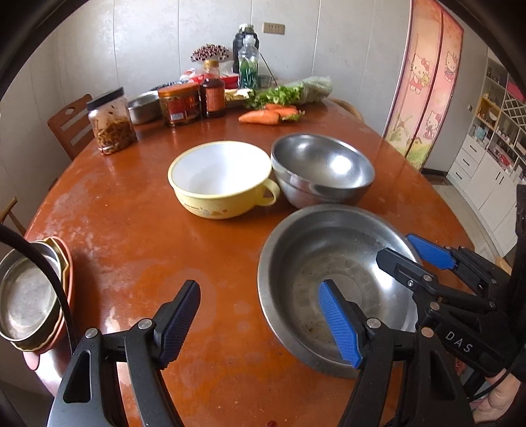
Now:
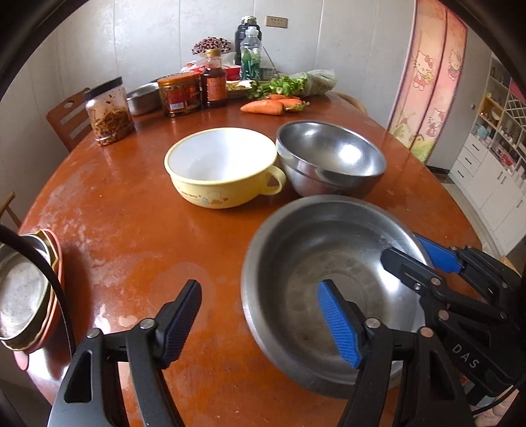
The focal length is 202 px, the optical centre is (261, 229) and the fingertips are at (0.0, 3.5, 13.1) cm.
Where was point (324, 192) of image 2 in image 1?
[319, 202]
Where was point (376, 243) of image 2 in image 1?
[371, 246]
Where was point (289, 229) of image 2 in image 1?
[294, 235]
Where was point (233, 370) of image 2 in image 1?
[233, 364]
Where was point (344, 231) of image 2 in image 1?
[342, 236]
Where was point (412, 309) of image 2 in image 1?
[405, 303]
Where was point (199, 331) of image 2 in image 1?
[201, 330]
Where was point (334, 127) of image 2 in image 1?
[327, 139]
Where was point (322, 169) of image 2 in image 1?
[312, 183]
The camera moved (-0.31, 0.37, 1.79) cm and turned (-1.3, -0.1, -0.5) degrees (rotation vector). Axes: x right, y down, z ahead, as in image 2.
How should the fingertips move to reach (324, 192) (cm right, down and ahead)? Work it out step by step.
In image 1: (319, 202)
Lens distortion: small
Without the rotation = (319, 202) rotated by (1.3, 0.1, 0.5) degrees = (320, 198)
Parallax in y = 198 - 192 = 6 px, too small to triangulate
Depth ≈ 16.9 cm
Right of the camera ≈ 5.6 cm
Down from the camera ≈ -3.2 cm
From the fingertips = (right, down, depth) - fingertips = (5.6, -3.2, 16.9) - (0.0, 3.5, 13.1) = (5.6, -6.7, 3.8) cm
Is that point where the fingertips would close? no
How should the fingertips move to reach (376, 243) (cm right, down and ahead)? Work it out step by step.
In image 1: (371, 246)
Lens distortion: too large to triangulate
Depth ≈ 15.9 cm
Right of the camera ≈ 10.3 cm
Down from the camera ≈ 1.2 cm
From the fingertips = (right, down, depth) - fingertips = (10.3, 1.2, 15.9) - (0.0, 3.5, 13.1) = (10.3, -2.3, 2.8) cm
Is that point where the fingertips would close? no
